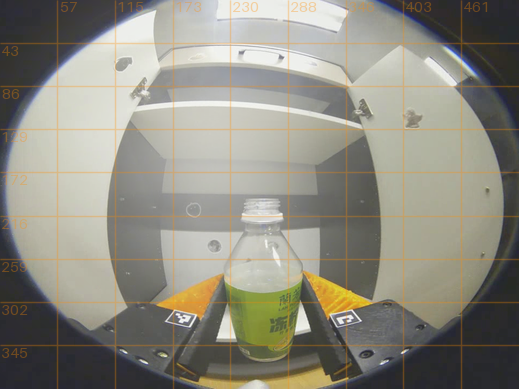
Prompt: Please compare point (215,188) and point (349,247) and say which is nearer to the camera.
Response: Point (349,247), it seems.

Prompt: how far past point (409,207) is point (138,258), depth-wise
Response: Approximately 6 cm.

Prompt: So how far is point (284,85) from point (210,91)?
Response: They're about 20 cm apart.

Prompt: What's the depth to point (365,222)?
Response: Maybe 35 cm.

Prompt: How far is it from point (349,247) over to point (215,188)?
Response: Roughly 42 cm.

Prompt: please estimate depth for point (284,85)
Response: Roughly 37 cm from the viewpoint.

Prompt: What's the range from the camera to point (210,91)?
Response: Point (210,91) sits about 39 cm away.

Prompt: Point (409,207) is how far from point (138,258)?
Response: That's roughly 55 cm.

